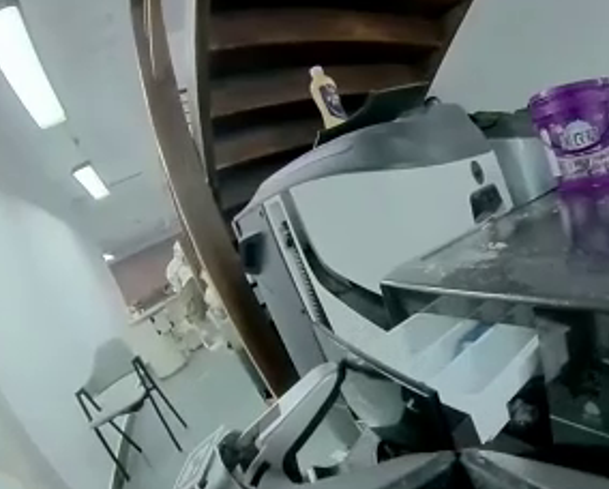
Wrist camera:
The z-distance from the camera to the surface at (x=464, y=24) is 1.430 meters.
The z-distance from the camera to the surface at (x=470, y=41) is 1.432 meters.
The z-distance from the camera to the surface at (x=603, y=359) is 0.113 meters.
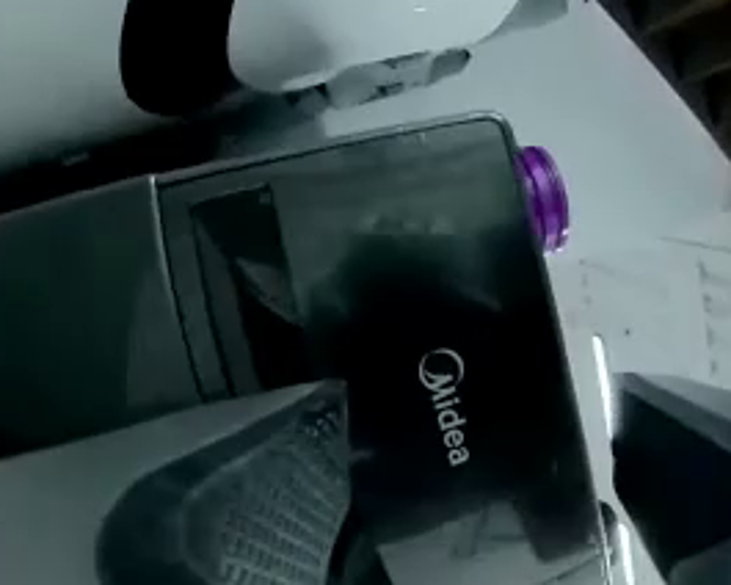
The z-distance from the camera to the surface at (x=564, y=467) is 0.161 meters.
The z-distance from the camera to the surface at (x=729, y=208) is 1.461 meters.
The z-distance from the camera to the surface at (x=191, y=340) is 0.153 meters.
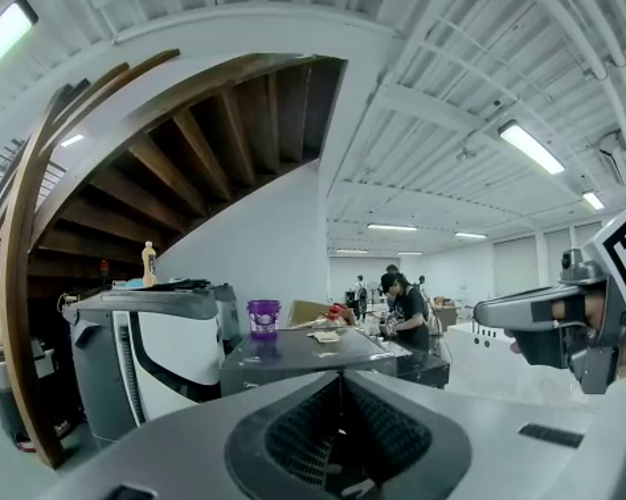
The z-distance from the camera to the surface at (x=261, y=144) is 1.620 meters.
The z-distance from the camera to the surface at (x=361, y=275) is 5.654 meters.
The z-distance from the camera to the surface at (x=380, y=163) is 2.444 meters.
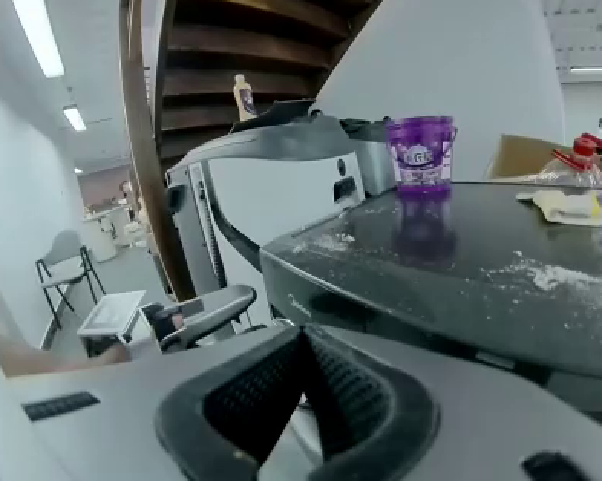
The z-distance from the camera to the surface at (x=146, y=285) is 2.341 meters.
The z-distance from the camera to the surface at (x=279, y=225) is 0.581 meters.
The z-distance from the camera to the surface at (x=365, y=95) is 1.427 meters.
